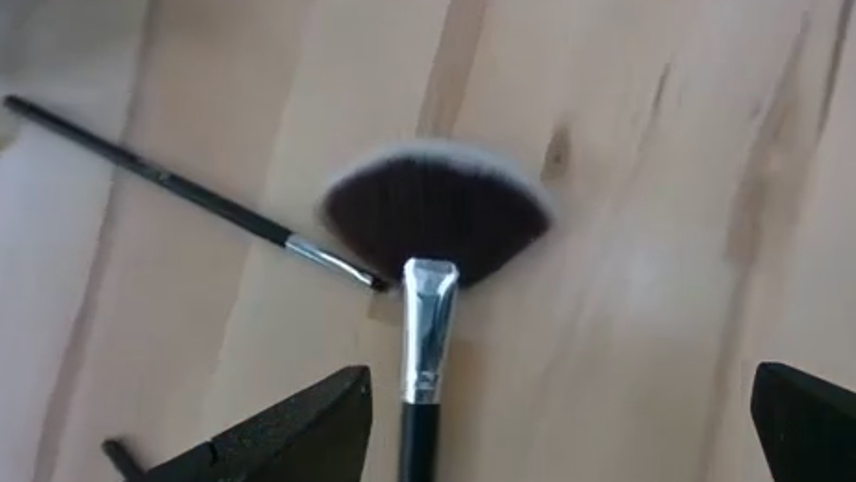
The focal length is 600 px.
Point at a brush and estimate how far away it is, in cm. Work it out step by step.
Location: (180, 186)
Edge pixels: (6, 98), (386, 288)
Apparent span = √((386 − 6)² + (288 − 98)²) = 425 px
Actual span ≈ 14.0 cm
Depth = focal length × actual span / apparent span = 600 × 14.0 / 425 = 19.8 cm
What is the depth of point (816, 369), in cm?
19.8
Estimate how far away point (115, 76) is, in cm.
19.8
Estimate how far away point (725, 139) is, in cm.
19.9
